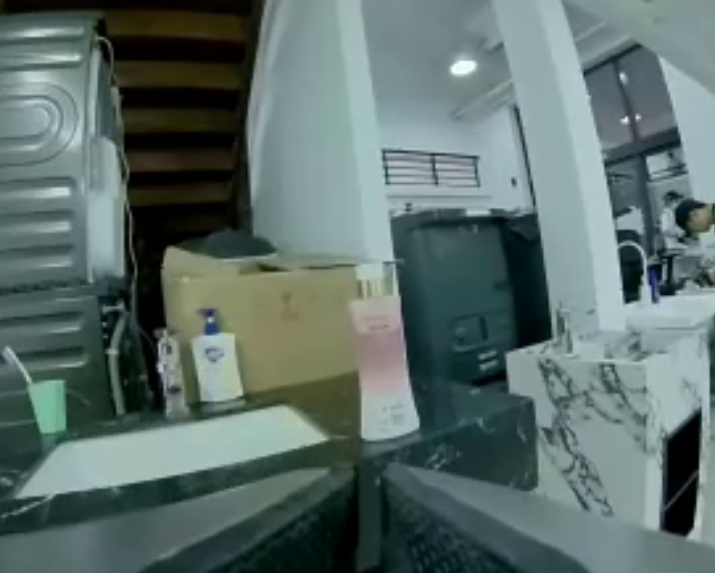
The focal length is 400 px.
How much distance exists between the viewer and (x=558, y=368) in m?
1.008

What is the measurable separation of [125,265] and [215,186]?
1.491 meters

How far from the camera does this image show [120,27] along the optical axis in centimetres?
154.3

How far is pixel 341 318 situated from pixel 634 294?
74.97 inches

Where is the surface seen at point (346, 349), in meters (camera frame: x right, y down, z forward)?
(-0.026, 0.156, 0.970)

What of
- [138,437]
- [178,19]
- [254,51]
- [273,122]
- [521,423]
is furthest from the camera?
[273,122]

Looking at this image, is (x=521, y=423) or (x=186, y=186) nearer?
(x=521, y=423)

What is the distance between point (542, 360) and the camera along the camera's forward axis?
1051 millimetres

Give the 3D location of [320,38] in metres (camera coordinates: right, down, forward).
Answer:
(-0.152, -0.998, 1.442)

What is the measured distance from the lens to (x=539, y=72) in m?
1.509

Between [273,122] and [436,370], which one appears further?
[273,122]

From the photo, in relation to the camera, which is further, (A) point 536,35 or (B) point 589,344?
(A) point 536,35

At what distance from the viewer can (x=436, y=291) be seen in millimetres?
1480

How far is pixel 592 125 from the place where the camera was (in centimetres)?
149.7

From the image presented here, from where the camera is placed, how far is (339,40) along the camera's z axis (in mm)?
1295

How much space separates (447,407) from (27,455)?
68.5 centimetres

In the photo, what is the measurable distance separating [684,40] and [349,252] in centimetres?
371.1

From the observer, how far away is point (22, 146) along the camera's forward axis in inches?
34.58

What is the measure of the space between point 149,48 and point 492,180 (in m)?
6.109

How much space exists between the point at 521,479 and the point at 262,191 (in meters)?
2.300

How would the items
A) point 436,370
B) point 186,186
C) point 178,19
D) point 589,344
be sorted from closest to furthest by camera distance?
1. point 589,344
2. point 436,370
3. point 178,19
4. point 186,186

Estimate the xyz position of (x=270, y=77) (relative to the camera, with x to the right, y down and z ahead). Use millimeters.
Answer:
(-516, -1223, 2150)

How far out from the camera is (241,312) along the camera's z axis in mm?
864
